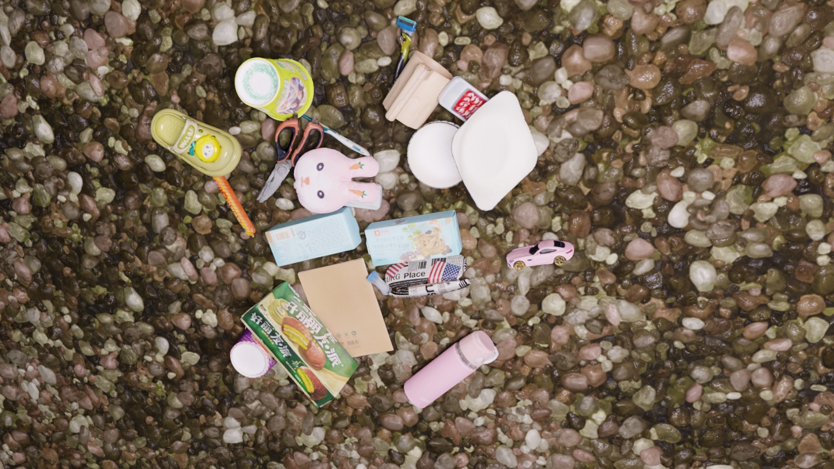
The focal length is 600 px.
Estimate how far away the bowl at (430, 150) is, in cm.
105.1
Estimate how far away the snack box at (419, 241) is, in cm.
112.1
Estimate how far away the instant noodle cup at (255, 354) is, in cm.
124.3
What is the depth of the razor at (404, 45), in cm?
103.7
